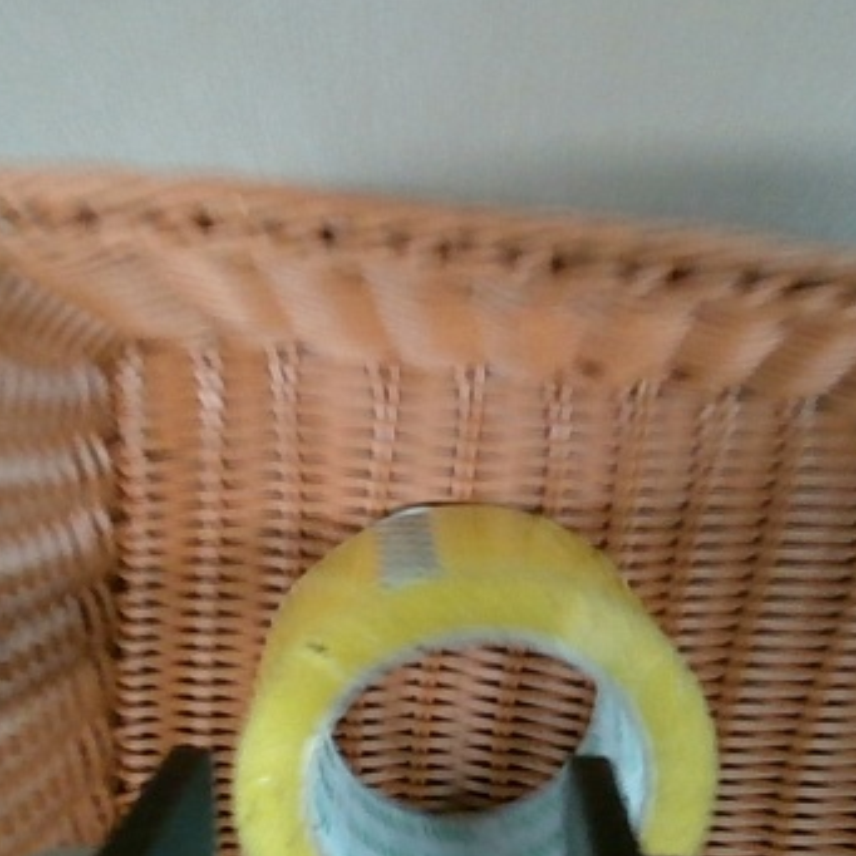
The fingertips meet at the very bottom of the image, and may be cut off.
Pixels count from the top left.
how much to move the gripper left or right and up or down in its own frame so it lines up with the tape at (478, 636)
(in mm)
right: 17 mm, up: 21 mm
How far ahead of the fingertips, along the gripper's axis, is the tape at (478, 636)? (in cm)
5 cm
